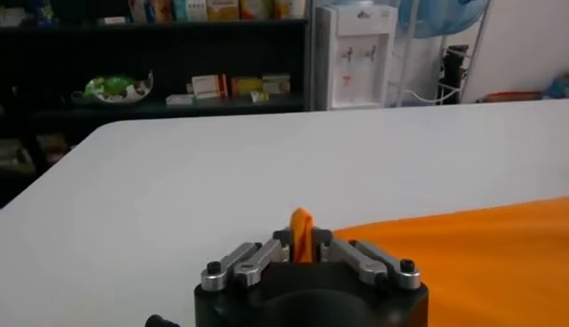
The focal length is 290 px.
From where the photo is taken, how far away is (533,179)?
0.281m

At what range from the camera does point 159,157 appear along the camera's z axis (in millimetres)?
342

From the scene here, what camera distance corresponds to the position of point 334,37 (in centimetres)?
124.1

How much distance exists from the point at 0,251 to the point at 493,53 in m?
2.216

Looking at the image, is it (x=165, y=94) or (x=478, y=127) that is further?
(x=165, y=94)

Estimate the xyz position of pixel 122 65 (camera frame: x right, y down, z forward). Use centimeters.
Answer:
(-85.9, -54.3, 153.9)

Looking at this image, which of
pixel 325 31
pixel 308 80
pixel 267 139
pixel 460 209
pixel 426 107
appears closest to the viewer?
pixel 460 209

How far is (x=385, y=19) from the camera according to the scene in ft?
4.025

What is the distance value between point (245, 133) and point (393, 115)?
214mm

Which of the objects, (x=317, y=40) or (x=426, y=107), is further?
(x=317, y=40)

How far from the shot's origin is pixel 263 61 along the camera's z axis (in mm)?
1584

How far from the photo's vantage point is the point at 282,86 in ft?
5.176

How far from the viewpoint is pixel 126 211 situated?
0.855 feet

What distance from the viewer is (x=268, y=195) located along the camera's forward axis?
274mm

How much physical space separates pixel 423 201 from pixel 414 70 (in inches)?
66.96

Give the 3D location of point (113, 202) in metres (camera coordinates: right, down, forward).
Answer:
(-0.160, 0.032, 0.272)

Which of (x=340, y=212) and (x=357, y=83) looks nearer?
(x=340, y=212)

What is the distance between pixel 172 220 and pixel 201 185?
53mm

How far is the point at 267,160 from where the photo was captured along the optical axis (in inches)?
12.89

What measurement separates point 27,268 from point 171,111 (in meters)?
1.342

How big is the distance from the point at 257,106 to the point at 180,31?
1.818 feet

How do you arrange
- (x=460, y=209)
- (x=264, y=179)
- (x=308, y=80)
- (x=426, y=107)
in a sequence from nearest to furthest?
(x=460, y=209) < (x=264, y=179) < (x=426, y=107) < (x=308, y=80)

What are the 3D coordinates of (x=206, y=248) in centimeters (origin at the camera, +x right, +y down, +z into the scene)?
(-5.9, 6.0, 22.1)
